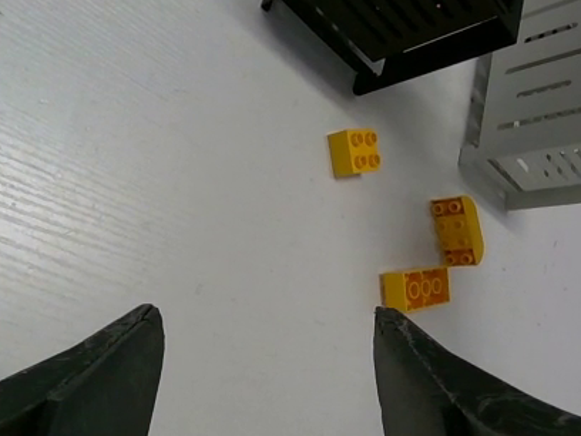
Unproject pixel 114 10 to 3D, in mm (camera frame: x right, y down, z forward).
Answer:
(-96, -113, 311)

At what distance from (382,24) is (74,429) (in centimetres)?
35.4

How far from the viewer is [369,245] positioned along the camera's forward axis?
1.445 ft

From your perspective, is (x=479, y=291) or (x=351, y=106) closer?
(x=351, y=106)

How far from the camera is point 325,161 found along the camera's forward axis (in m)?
0.414

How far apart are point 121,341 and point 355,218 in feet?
1.086

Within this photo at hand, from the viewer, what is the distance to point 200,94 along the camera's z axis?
1.130 feet

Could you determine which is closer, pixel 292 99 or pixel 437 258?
pixel 292 99

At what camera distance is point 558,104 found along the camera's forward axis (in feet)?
1.614

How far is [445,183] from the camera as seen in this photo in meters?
0.525

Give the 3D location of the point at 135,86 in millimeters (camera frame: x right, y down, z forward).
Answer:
(-86, -73, 315)

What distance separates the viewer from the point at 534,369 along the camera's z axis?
0.619 metres

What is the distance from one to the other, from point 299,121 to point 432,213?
171mm

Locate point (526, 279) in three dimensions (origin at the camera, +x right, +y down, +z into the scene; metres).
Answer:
(0.264, 0.070, 0.621)

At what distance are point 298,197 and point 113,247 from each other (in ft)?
0.465

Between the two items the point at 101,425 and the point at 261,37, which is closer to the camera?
the point at 101,425

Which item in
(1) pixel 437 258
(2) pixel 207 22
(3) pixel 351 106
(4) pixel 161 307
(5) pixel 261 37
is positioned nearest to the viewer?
(4) pixel 161 307

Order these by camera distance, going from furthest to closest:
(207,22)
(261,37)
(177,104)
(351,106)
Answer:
(351,106) > (261,37) > (207,22) > (177,104)

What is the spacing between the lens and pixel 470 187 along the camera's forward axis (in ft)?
1.823

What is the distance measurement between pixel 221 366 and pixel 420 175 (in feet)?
0.852

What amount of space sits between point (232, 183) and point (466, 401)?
28.3 cm

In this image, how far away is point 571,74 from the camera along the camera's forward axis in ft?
1.625

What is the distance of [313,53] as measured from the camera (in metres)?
0.418
